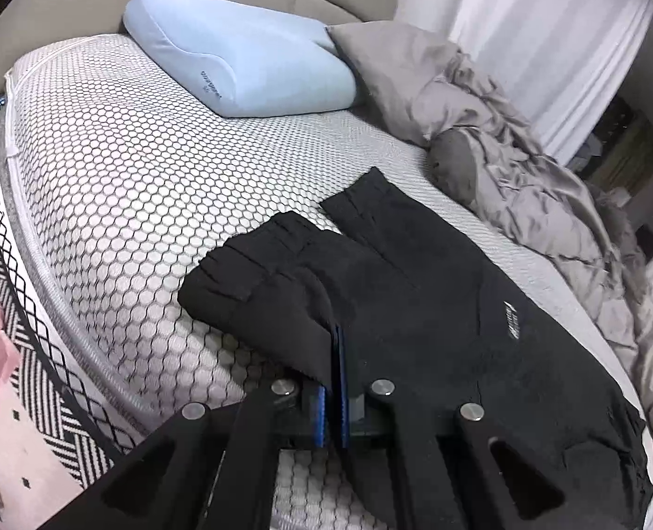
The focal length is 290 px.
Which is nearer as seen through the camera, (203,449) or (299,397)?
(203,449)

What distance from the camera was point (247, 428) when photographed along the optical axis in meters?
0.063

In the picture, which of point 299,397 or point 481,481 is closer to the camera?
point 481,481

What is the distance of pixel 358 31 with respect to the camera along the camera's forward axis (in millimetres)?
458

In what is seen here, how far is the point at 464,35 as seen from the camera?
1.159 meters

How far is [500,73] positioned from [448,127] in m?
1.392

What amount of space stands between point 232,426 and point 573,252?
0.854 m

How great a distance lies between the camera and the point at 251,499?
0.041 m

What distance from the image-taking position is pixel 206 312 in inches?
4.59

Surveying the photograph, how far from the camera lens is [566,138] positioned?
3.888 ft

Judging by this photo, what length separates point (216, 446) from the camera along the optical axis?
0.207 ft

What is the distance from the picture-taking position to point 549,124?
1.212 meters

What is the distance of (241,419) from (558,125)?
2.003 m

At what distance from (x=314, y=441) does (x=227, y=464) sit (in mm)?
26

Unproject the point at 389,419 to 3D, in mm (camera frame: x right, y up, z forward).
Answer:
(17, -43, 71)

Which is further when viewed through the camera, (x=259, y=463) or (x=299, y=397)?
(x=299, y=397)

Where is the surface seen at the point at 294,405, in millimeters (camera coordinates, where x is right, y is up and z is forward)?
(-10, -43, 80)

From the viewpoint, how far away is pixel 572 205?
56.4 centimetres

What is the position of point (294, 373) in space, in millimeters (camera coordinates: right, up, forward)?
(-11, -37, 94)

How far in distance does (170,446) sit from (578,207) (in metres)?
0.910
